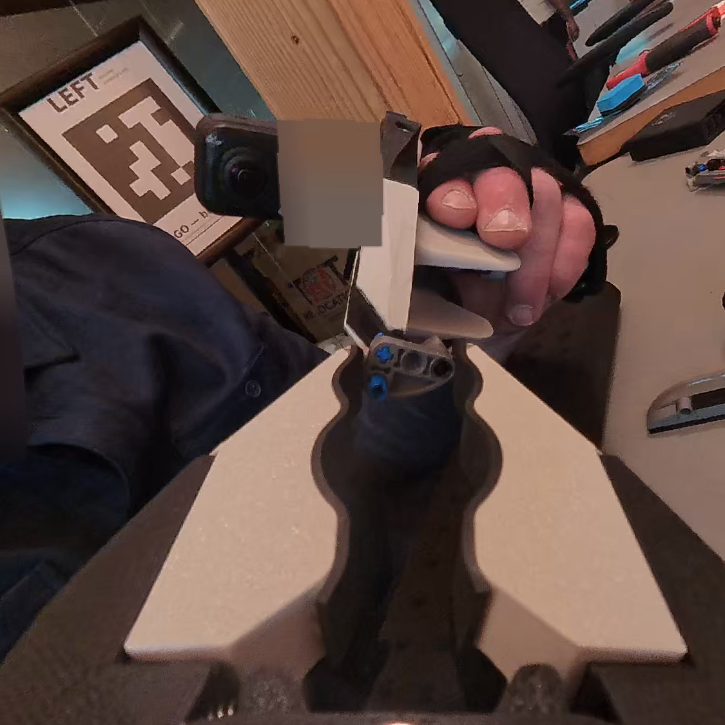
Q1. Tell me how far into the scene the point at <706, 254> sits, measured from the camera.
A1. I'd say 35.9cm.

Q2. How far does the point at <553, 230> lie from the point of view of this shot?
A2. Its depth is about 22.0cm.

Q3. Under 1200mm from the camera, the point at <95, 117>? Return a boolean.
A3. True

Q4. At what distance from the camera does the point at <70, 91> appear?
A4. The point at <70, 91> sits about 76.2cm away.

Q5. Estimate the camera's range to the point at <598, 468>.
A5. Somewhere near 8.6cm.

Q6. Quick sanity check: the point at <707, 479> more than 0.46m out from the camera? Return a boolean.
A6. False

